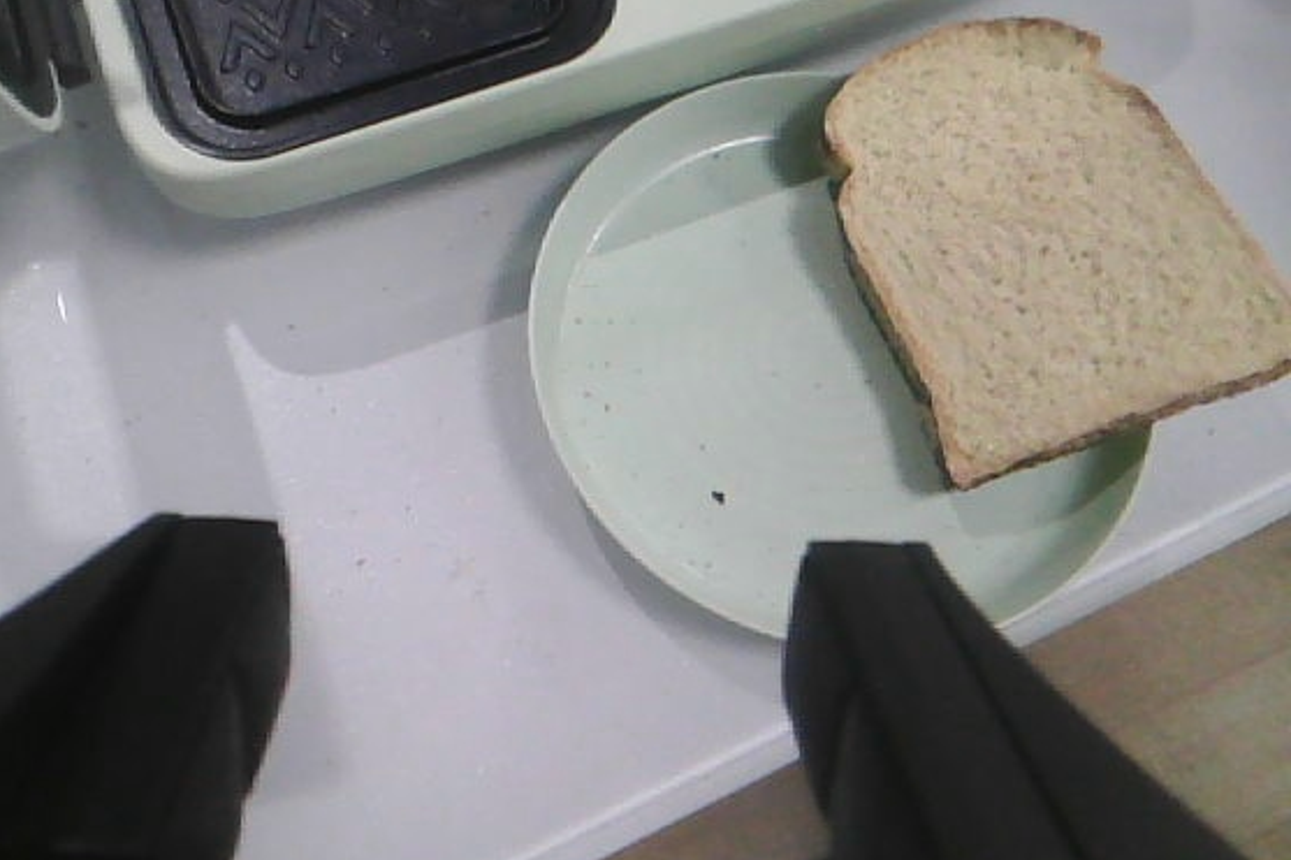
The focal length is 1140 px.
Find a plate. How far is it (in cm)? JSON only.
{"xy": [731, 416], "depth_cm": 35.3}
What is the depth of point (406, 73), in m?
0.33
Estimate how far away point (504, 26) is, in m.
0.34
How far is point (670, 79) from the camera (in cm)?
36.1
